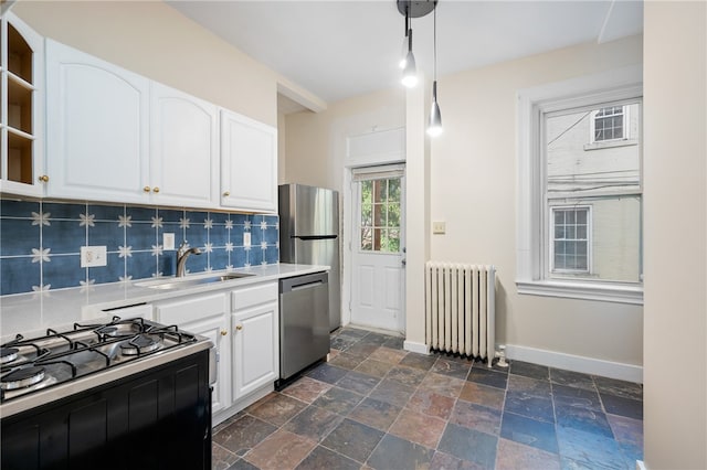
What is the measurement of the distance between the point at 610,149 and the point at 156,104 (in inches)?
137

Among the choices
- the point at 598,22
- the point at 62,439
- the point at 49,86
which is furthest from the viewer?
the point at 598,22

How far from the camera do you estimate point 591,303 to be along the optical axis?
2602 millimetres

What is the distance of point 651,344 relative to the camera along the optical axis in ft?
4.66

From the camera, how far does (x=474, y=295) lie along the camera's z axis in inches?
110

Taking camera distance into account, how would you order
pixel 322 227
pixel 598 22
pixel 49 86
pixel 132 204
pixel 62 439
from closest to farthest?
pixel 62 439, pixel 49 86, pixel 132 204, pixel 598 22, pixel 322 227

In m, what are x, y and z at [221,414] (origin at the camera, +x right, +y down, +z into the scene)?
(-0.83, 1.13, 1.93)

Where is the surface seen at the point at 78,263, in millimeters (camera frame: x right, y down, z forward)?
(-1544, 158, 1726)

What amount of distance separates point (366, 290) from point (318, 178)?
1565mm

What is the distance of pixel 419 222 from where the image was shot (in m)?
3.08

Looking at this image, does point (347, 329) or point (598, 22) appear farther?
point (347, 329)

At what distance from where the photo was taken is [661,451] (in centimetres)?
131

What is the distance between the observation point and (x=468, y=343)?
281cm

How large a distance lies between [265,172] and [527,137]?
7.73ft

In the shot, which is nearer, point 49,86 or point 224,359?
point 49,86

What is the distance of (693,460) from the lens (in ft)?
3.65

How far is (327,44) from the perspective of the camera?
8.64 feet

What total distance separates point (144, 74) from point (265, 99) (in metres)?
1.10

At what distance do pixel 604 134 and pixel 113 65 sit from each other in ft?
11.9

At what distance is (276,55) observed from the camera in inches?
110

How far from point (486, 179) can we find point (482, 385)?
1828 mm

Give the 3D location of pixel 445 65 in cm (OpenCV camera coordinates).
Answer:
(89, -163, 295)

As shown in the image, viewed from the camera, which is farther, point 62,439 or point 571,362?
point 571,362
